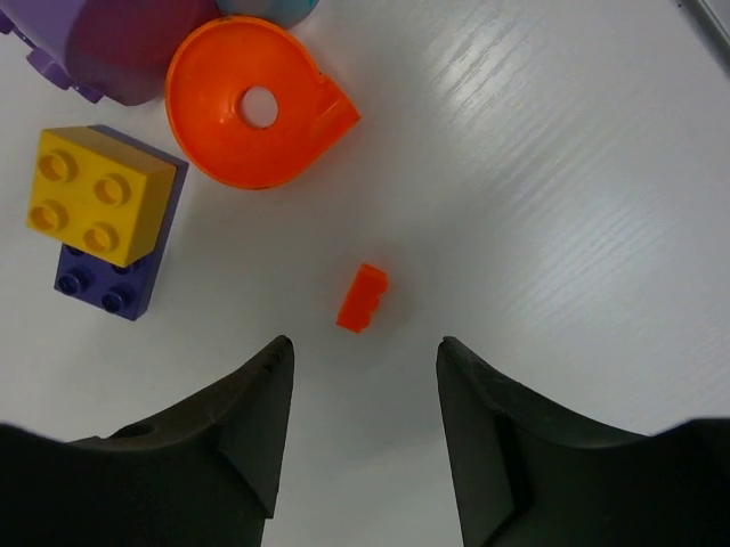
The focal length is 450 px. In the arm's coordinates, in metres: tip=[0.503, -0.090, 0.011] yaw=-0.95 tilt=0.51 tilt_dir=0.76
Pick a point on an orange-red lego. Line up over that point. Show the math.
Orange-red lego: at (363, 298)
Spot straight below the gripper: (368, 323)
Gap right in the image: about -0.002 m
Gap up in the image: about 0.010 m
Image right, in the arm's axes = (cos(yaw), sin(yaw)) = (cos(-0.95), sin(-0.95)) = (0.582, -0.813)
Image up, in the arm's axes = (-sin(yaw), cos(yaw)) = (0.813, 0.582)
Move = gap right * image right + gap up * image up = -0.002 * (0.582, -0.813) + 0.010 * (0.813, 0.582) = (0.007, 0.007) m
New position = tip + move = (0.503, -0.090) + (0.007, 0.007) = (0.510, -0.083) m
Distance to move = sqrt(0.007^2 + 0.007^2) = 0.010 m
Lined up before moving (within 0.02 m)? 0.010 < 0.02, so yes
